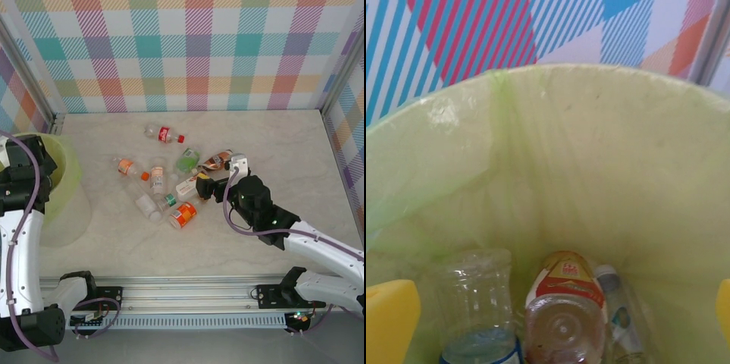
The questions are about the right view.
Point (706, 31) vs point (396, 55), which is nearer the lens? point (396, 55)
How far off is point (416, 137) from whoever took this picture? 17.4 centimeters
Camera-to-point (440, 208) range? 21.7 centimeters
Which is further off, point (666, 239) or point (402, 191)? point (666, 239)
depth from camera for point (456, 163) 19.9 centimeters
